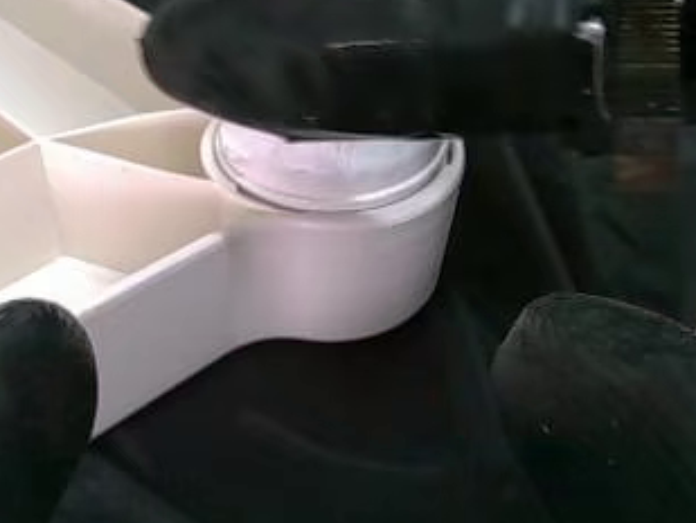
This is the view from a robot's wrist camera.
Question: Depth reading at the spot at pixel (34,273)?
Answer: roughly 180 mm

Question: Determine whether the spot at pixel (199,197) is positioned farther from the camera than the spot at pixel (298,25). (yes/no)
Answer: yes

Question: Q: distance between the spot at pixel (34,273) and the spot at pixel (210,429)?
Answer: roughly 51 mm

